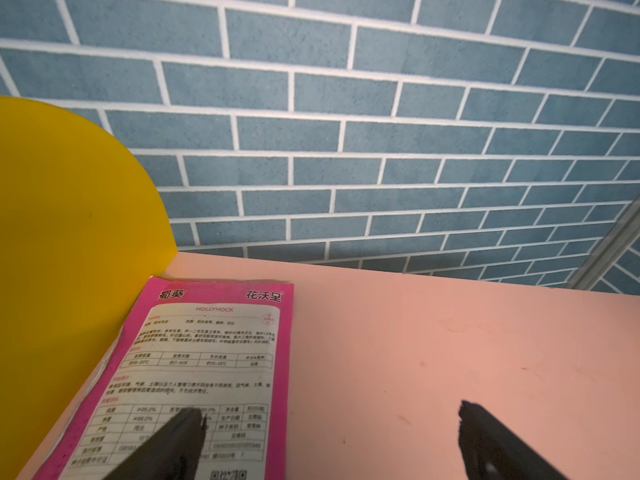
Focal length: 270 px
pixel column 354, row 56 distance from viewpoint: 290 mm.
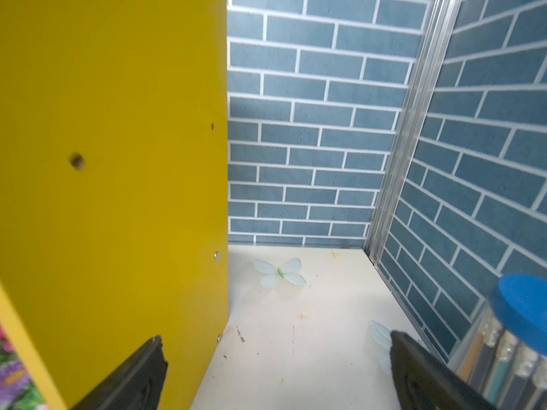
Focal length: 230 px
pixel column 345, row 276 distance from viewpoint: 474 mm.
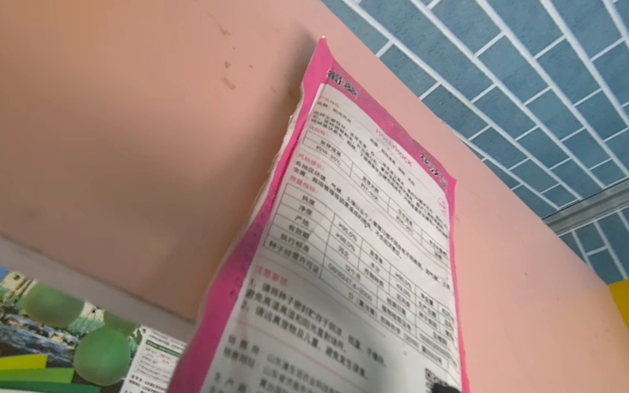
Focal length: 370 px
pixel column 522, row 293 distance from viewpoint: 226 mm.
